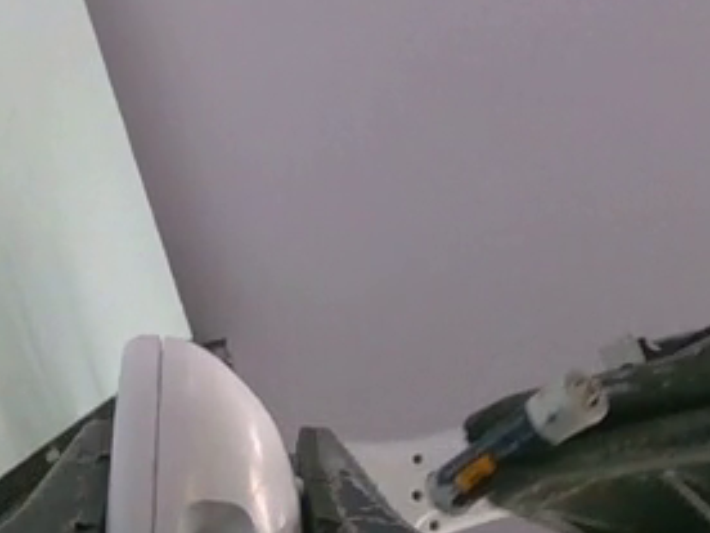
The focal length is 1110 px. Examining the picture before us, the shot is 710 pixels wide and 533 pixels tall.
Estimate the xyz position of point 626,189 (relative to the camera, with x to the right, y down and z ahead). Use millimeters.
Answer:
(186, -53, 801)

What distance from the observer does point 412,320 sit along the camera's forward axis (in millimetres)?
845

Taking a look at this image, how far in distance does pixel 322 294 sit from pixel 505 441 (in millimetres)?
647

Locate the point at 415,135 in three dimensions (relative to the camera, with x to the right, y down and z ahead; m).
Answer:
(0.041, -0.095, 0.819)

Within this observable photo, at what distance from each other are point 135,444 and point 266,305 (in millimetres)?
762

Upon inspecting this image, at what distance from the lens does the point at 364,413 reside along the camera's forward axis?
867 millimetres

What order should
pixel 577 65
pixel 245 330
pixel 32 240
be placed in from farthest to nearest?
pixel 245 330 → pixel 577 65 → pixel 32 240

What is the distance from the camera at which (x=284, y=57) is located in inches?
32.41

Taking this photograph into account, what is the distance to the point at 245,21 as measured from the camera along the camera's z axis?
82.2cm

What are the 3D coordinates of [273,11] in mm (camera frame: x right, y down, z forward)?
(-62, -186, 818)

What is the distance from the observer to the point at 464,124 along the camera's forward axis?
0.811 meters

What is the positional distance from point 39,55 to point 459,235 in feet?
1.065

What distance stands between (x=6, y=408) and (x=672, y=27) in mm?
505

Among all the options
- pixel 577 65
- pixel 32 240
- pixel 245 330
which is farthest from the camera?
pixel 245 330

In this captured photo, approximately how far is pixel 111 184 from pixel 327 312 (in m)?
0.196

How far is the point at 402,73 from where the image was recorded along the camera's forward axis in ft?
2.662

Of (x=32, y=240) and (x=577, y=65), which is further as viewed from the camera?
(x=577, y=65)

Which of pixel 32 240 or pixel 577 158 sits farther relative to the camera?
pixel 577 158

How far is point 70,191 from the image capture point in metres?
0.698

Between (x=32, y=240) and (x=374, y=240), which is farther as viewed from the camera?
(x=374, y=240)

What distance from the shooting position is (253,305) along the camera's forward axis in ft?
2.832

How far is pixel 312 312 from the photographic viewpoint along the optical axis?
0.857 metres

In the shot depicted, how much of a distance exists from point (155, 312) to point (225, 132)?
0.152 m
